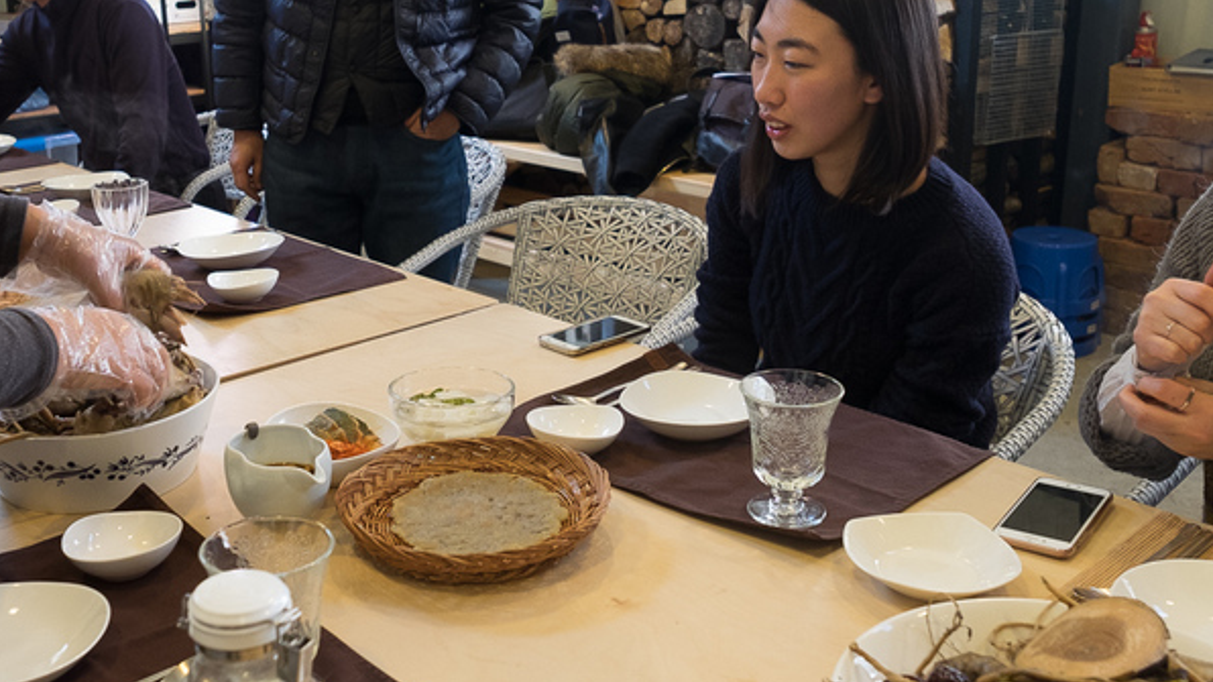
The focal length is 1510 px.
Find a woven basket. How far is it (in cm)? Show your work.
Position in the image: (471, 459)
Edges: (338, 514), (609, 491)
Span in the image = √((609 − 338)² + (514 − 491)²) = 272 px
Physical span ≈ 23.4 cm
Distance = focal length × physical span ÷ span in the image = 1510 × 23.4 ÷ 272 = 129.9 cm
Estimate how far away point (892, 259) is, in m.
1.75
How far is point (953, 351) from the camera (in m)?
1.68
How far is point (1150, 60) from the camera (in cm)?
372.5
